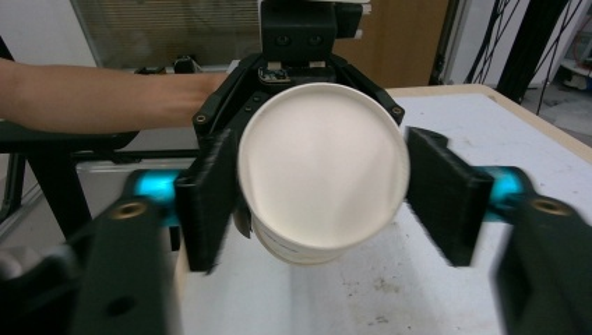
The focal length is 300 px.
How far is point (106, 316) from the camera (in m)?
0.045
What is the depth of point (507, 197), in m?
0.074
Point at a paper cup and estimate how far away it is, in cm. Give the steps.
Location: (323, 158)
Edge pixels: (283, 92), (358, 243)
Size in pixels = √((358 - 283)² + (243 - 92)²) = 169 px
Real size ≈ 5.5 cm
Depth = focal length × real size / size in pixels = 300 × 5.5 / 169 = 9.8 cm
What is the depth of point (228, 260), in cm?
29.2
